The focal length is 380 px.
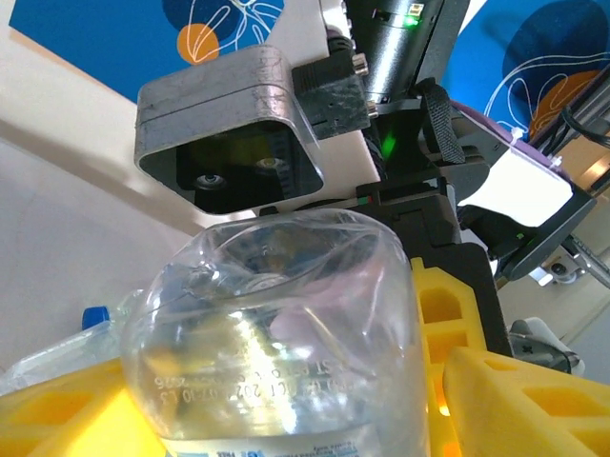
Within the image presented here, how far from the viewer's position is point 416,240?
117 millimetres

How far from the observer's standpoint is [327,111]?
0.098m

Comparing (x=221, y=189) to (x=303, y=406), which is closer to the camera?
(x=303, y=406)

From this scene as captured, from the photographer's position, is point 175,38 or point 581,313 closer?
point 175,38

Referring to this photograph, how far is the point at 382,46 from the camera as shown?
0.159 meters

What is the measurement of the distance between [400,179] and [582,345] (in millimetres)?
2394

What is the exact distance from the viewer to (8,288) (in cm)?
38.4

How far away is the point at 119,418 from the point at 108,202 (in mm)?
582

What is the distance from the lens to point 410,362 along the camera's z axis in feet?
0.232

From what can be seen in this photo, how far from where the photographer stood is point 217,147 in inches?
3.56

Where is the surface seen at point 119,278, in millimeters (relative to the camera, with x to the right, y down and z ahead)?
(-241, 65, 482)

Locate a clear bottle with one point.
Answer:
[286,333]

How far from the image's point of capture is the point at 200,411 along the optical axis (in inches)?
2.43

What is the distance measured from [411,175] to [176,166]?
0.082 meters

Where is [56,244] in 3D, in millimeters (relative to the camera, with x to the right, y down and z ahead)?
(-310, 20, 462)

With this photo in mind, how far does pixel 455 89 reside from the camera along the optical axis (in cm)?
60.6

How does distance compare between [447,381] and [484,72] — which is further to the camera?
[484,72]
